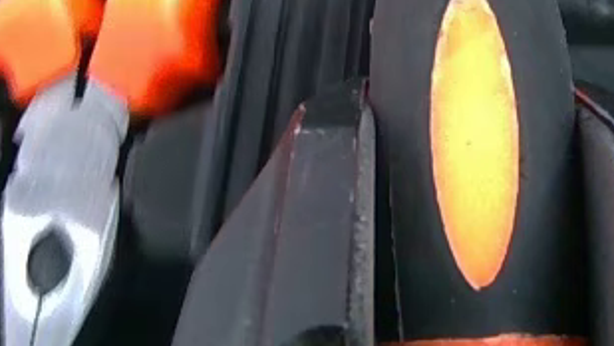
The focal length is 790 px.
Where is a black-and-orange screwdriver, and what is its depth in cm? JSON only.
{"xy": [452, 84], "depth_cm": 7.8}
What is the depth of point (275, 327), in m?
0.06
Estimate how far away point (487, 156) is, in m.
0.07
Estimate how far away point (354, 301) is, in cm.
5.9
